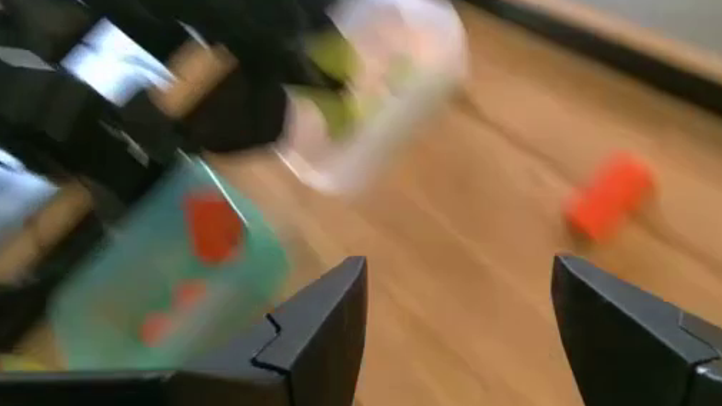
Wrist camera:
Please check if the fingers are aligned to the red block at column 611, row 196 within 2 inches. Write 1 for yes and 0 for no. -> 0
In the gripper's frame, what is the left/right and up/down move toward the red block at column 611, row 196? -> right: 4.8 inches, down: 2.3 inches
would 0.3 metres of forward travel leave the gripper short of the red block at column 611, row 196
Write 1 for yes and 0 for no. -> 0
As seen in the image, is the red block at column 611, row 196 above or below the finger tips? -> above
